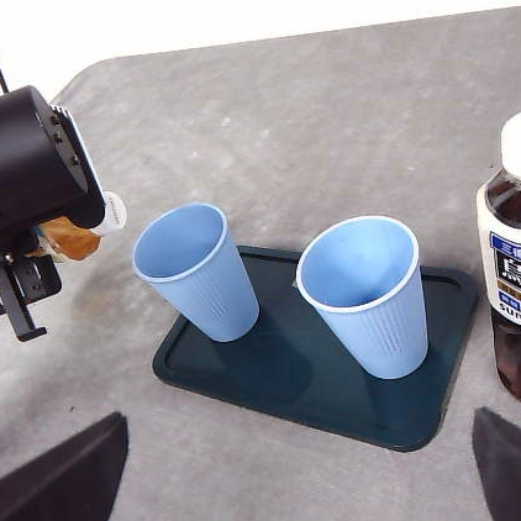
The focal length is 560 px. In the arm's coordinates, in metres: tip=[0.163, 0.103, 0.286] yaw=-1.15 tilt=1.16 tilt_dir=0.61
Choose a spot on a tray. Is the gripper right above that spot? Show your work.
Tray: at (288, 369)
Where the gripper would land: below the picture
Offset right in the picture ≈ -0.110 m
Offset up in the picture ≈ 0.207 m
Picture right, in the arm's axes = (cos(yaw), sin(yaw)) = (cos(-1.15), sin(-1.15)) = (0.408, -0.913)
Picture up, in the arm's axes = (-sin(yaw), cos(yaw)) = (0.913, 0.408)
Move = offset right × picture right + offset up × picture up = -0.110 × (0.408, -0.913) + 0.207 × (0.913, 0.408) = (0.144, 0.185) m
Goal = tip + move = (0.163, 0.103) + (0.144, 0.185) = (0.307, 0.288) m
Length of the move = √(0.144² + 0.185²) = 0.234 m
Lined up (within 0.02 m)? 0.234 ≥ 0.02, so no
